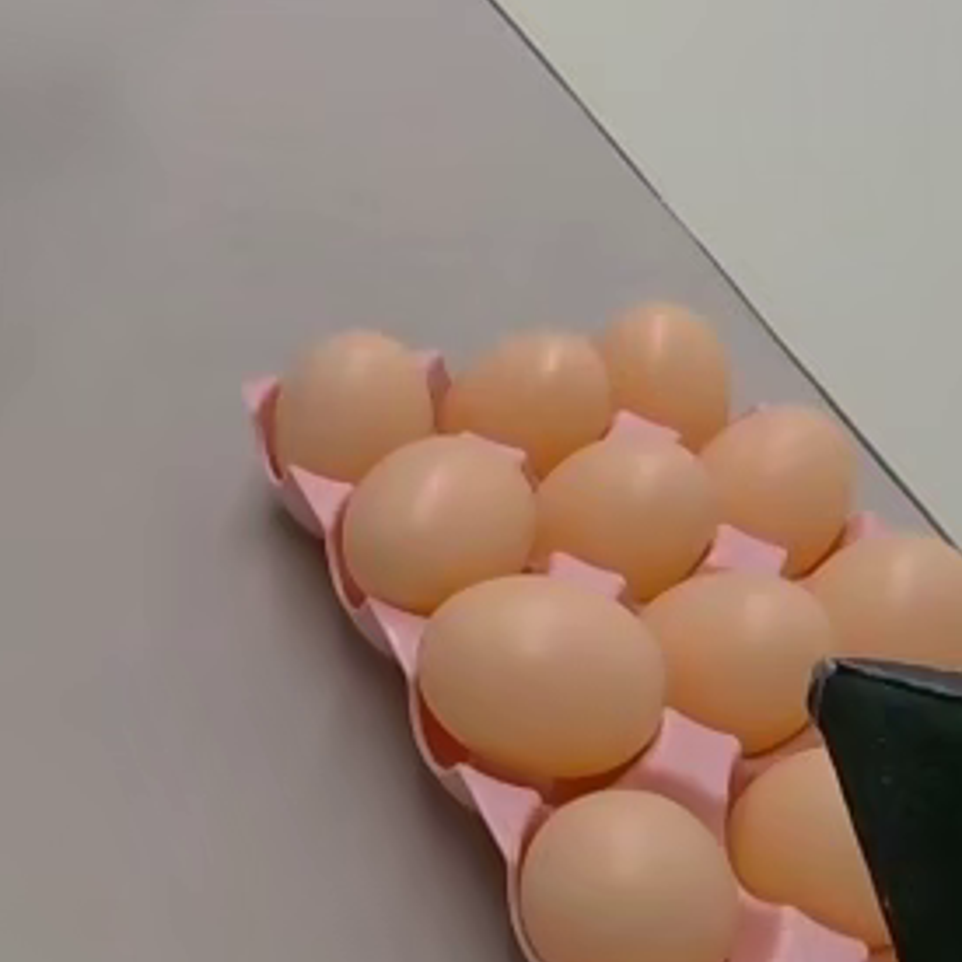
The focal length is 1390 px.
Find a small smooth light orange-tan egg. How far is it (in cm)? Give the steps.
Location: (540, 673)
Edges: (418, 678), (662, 678)
Size in pixels = 662 - 418 = 244 px
Actual size ≈ 4.7 cm
Distance from the camera = focal length · actual size / size in pixels = 1390 · 4.7 / 244 = 26.8 cm
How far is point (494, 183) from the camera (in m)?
0.481
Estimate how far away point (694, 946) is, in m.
0.235
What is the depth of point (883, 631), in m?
0.297
